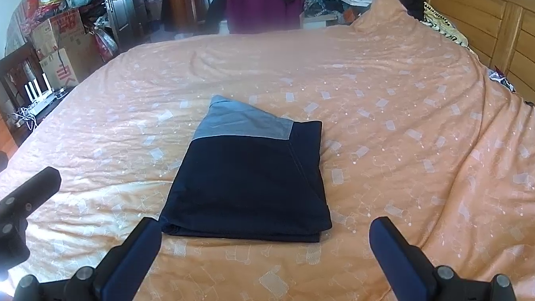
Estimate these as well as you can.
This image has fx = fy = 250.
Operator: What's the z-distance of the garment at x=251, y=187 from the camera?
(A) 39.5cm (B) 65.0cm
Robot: A
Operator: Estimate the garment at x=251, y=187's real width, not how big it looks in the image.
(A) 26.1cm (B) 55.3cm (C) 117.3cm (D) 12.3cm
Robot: A
